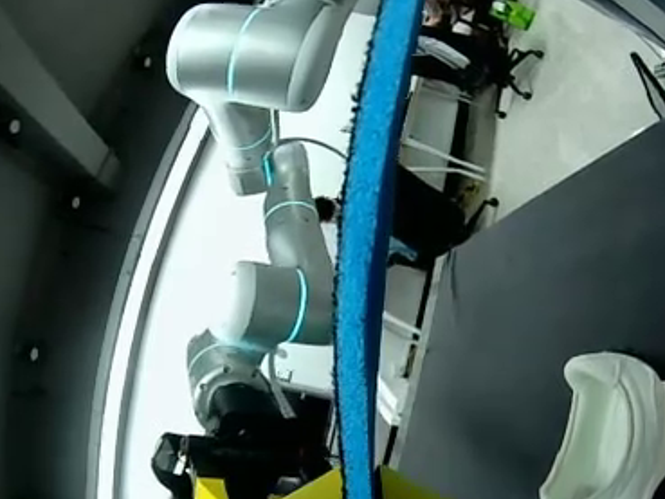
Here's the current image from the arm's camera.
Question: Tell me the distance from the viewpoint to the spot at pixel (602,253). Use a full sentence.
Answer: The camera sees the spot at pixel (602,253) at a depth of 38 cm.

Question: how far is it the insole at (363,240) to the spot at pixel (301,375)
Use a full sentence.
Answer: The vector from the insole at (363,240) to the spot at pixel (301,375) has a length of 308 cm.

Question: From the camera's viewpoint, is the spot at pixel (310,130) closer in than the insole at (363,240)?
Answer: no

